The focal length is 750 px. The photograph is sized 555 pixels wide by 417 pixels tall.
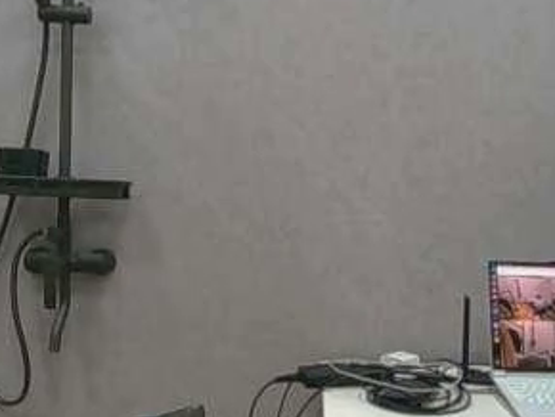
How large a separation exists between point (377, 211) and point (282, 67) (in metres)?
0.383

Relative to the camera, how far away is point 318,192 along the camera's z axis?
1.687 metres

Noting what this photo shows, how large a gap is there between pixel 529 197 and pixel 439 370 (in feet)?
1.487

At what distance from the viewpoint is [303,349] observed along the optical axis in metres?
1.700

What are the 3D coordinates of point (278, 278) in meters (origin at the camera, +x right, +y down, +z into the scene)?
(0.006, 0.159, 1.698)

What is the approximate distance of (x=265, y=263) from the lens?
66.83 inches

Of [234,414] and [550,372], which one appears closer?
[550,372]

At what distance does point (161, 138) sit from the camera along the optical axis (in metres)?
1.699

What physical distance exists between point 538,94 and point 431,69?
25.0cm

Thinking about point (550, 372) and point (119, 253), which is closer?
point (550, 372)

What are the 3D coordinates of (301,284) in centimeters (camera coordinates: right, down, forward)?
(5.8, 17.2, 169.6)

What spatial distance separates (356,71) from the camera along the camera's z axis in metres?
1.673

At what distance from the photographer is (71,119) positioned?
1708mm

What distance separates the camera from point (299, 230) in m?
1.692

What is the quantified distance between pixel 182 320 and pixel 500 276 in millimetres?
712

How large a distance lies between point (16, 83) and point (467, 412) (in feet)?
3.878

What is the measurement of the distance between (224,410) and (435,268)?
0.581 metres

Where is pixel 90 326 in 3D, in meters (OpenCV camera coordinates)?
(-0.416, 0.267, 1.721)

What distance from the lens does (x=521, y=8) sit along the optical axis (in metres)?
1.650

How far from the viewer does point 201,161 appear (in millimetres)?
1696
